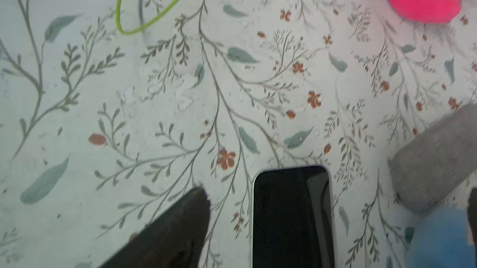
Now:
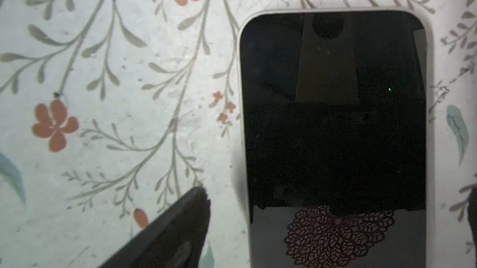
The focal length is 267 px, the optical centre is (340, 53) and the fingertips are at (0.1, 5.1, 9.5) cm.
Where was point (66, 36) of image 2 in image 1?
[161, 190]
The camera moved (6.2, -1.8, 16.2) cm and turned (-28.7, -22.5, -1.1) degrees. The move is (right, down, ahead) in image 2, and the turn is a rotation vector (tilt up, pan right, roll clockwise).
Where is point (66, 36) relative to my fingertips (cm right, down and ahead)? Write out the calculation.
Same point in image 1: (161, 190)
Lens distortion: small
Corrected for the turn = (161, 190) rotated by (28.7, 22.5, 1.1) degrees = (297, 35)
Parallax in x = 297 − 66 = 231 px
Pixels from centre = 297 − 340 = -43 px
Depth = (focal length × move right − pixels from centre × move ahead) ÷ parallax = (267 × 6.2 − (-43) × 16.2) ÷ 231 = (1655.4 − (-696.6)) ÷ 231 = 2352 ÷ 231 = 10.2 cm
Right of the camera = (x − centre x) × depth ÷ focal length = (66 − 340) × 10.2 ÷ 267 = -10.5 cm
Down from the camera = (y − centre y) × depth ÷ focal length = (36 − 53) × 10.2 ÷ 267 = -0.6 cm
Offset = (right, down, depth) − fingertips = (-10.5, -0.6, 10.2) − (0.1, 5.1, 9.5) = (-10.6, -5.7, 0.7) cm
If I closed now, would that point be between the fingertips? no
